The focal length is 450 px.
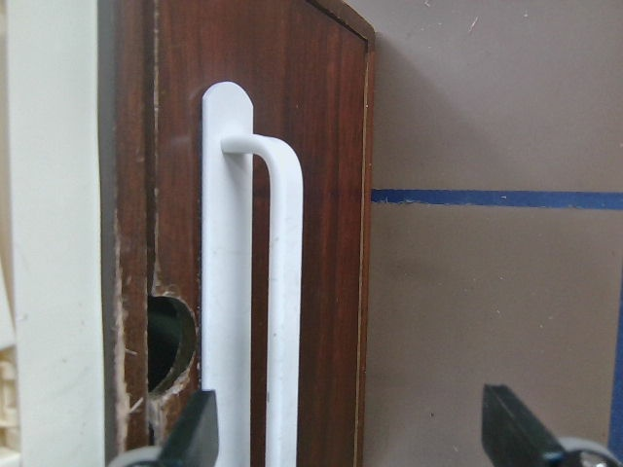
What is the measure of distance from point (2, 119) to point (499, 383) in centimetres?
29.2

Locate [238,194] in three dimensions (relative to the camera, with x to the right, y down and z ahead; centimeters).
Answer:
(-3.1, -1.7, 18.9)

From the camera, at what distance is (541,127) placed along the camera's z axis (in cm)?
26.7

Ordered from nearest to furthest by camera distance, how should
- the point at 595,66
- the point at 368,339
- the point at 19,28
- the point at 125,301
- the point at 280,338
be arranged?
the point at 19,28 < the point at 125,301 < the point at 280,338 < the point at 595,66 < the point at 368,339

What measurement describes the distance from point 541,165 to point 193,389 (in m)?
0.23

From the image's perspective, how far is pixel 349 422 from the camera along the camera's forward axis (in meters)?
0.32

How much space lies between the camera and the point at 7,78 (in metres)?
0.12

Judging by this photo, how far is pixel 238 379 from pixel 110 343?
6.2 centimetres

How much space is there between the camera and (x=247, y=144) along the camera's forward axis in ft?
0.57

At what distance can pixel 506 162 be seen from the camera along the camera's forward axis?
0.914 feet

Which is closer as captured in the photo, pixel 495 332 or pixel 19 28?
pixel 19 28

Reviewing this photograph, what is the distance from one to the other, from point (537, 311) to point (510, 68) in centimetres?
14.9

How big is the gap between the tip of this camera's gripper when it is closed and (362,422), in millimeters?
199

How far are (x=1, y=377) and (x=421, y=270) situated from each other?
244mm

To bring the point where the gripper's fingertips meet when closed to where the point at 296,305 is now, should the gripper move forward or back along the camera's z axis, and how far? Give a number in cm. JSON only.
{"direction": "forward", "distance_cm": 1.9}

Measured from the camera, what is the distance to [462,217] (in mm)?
295

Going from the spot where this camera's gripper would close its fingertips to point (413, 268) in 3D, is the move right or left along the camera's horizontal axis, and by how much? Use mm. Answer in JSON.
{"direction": "right", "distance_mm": 57}

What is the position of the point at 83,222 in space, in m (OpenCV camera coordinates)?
(-0.074, -0.004, 0.146)

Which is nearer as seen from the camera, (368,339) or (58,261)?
(58,261)

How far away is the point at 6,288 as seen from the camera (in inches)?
5.12

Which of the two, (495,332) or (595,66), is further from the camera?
(495,332)

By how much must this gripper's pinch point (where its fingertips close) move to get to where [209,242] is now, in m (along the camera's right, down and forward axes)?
(-0.053, -0.055, 0.019)

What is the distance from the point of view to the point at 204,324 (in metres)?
0.18

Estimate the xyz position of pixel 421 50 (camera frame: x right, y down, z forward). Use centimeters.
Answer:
(7.3, -12.4, 30.2)

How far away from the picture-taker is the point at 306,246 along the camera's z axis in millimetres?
256

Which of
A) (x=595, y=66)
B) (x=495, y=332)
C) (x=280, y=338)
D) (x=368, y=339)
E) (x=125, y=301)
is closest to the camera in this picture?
(x=125, y=301)

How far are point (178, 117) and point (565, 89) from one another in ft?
0.72
